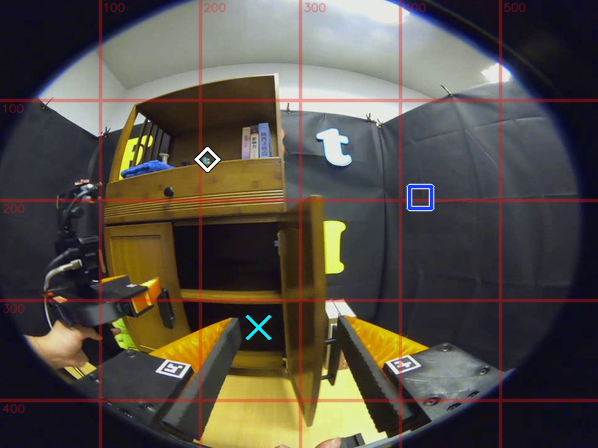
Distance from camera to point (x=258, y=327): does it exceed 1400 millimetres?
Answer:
no
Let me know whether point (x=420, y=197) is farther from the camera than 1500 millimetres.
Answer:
no
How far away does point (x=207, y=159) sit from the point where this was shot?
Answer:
roughly 716 millimetres
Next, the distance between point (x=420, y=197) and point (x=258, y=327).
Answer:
roughly 1038 millimetres
